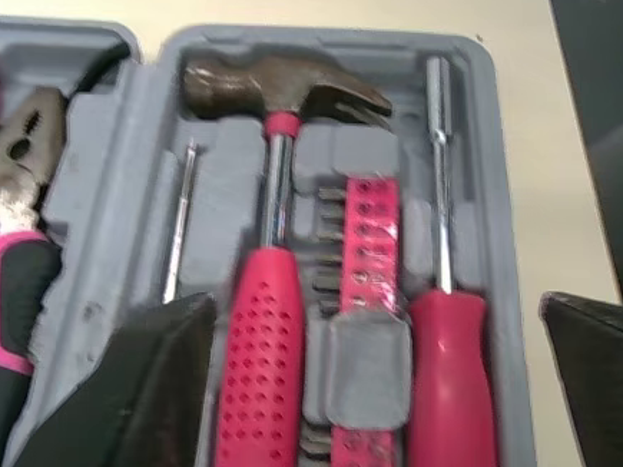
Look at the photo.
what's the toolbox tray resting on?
It's resting on a pale, cream-coloured surface.

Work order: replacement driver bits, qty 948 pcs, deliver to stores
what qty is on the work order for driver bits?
948 pcs

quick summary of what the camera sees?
A grey moulded case holds a set of hand tools with pink and black grips, with dark gripper fingers at the lower edges of the view.

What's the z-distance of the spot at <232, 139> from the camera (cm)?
19.2 cm

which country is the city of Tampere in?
Tampere is in Finland.

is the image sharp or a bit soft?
It's a bit soft, with fine details looking blurry.

